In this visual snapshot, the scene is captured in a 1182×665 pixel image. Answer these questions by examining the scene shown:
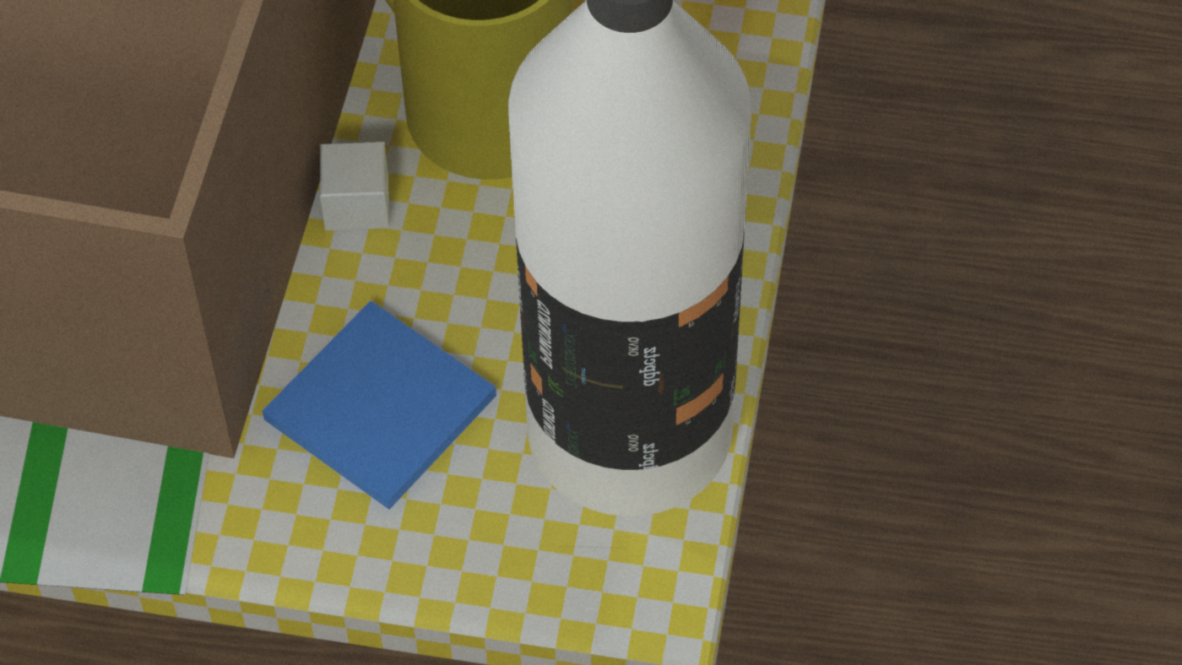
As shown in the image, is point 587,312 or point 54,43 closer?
point 587,312

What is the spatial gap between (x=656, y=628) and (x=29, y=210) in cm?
30.8

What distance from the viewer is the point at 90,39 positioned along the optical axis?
138.8 cm

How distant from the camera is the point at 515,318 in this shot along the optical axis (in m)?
1.308

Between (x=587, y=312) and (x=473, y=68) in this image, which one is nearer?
(x=587, y=312)

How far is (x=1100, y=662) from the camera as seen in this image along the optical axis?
197.6cm

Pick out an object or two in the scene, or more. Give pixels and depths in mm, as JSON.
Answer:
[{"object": "tile", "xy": [379, 404], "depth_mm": 1277}]

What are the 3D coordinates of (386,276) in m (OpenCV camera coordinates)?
(-0.091, -0.025, 1.321)

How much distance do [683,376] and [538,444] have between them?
0.105 m

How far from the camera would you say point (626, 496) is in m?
1.242

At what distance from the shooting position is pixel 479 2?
135.8cm

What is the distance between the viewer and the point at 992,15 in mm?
2260

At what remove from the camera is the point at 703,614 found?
1.232 m

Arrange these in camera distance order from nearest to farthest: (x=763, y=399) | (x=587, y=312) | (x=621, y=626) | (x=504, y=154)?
(x=587, y=312)
(x=621, y=626)
(x=504, y=154)
(x=763, y=399)

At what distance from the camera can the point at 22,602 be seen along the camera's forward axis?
2.009 metres

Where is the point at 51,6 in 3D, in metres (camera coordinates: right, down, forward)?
(-0.252, -0.153, 1.398)

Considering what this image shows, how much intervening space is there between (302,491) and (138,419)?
2.98 inches

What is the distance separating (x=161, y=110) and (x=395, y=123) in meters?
0.107
